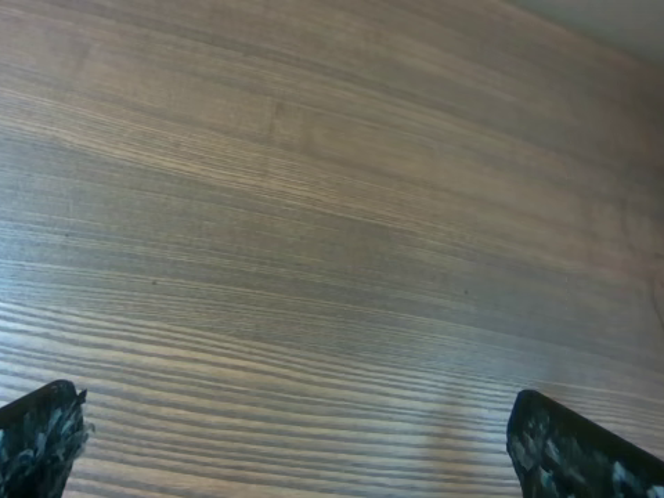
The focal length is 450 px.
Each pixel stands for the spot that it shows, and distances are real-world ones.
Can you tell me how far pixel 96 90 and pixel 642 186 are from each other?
2.083 feet

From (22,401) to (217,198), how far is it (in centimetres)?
29.3

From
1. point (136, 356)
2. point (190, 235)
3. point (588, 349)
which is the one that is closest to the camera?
point (136, 356)

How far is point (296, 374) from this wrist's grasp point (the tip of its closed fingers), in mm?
247

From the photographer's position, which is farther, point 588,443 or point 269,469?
point 269,469

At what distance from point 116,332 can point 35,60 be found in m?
0.23

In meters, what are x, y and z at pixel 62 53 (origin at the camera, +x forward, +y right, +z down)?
(0.347, -0.218, -0.159)

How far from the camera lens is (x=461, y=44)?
0.55 metres

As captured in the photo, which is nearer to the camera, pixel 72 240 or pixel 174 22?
pixel 72 240

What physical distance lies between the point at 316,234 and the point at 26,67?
263mm

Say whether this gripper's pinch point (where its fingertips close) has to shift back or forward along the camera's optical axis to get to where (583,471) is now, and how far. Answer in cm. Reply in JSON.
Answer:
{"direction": "back", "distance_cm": 2.0}

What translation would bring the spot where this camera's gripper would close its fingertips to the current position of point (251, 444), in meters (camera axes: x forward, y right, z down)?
(0.210, -0.048, 0.101)

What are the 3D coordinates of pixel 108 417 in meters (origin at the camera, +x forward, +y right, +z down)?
(0.276, -0.143, 0.108)

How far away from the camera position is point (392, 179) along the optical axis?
1.428 feet

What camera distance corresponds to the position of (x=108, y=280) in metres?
0.30

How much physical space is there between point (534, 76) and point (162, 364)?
1.829 ft

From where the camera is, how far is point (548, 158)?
1.769 feet

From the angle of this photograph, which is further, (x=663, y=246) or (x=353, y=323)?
(x=663, y=246)

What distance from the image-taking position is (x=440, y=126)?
487 mm

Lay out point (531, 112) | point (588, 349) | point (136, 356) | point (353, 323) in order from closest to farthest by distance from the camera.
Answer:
point (136, 356) < point (353, 323) < point (588, 349) < point (531, 112)

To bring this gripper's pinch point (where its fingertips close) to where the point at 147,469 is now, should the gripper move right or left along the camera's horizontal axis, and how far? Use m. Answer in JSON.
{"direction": "left", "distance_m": 0.110}

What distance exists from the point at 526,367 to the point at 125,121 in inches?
16.08

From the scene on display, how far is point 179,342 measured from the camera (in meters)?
0.31

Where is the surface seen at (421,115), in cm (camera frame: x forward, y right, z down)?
(48.2, 9.3, -14.1)

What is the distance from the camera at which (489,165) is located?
1.625ft

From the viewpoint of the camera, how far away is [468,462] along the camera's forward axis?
365 millimetres

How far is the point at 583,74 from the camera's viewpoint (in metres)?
0.63
